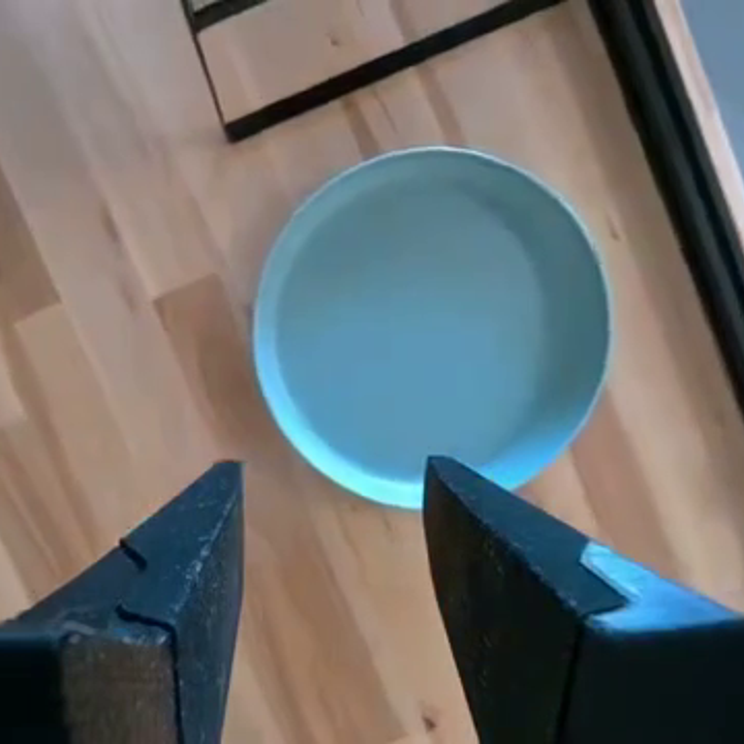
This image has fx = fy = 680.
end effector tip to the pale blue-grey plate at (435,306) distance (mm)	275
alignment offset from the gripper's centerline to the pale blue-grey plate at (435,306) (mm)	right: 76; down: 39
